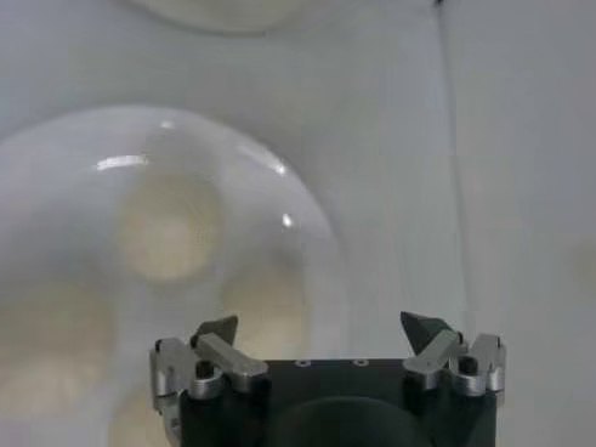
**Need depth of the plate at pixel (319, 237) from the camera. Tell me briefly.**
The distance between the lens and the plate at pixel (319, 237) is 36.2 cm.

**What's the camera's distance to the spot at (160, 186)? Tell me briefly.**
The distance between the lens and the spot at (160, 186) is 31.7 cm.

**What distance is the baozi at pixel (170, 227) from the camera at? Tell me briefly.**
In this image, the depth of the baozi at pixel (170, 227) is roughly 31.9 cm.

